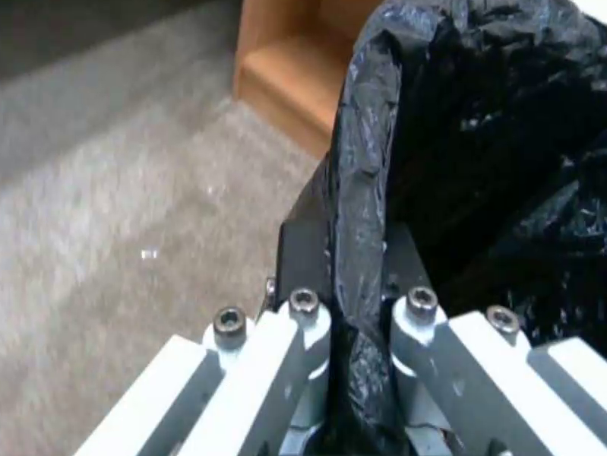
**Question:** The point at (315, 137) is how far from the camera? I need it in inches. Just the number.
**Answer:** 26

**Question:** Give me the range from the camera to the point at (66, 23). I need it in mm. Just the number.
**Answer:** 684

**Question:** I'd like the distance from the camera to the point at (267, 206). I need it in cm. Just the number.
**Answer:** 58

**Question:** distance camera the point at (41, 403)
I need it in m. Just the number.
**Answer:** 0.35

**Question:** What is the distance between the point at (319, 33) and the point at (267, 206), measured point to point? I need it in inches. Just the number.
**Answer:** 15

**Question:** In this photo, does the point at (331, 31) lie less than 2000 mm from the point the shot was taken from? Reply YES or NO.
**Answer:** YES

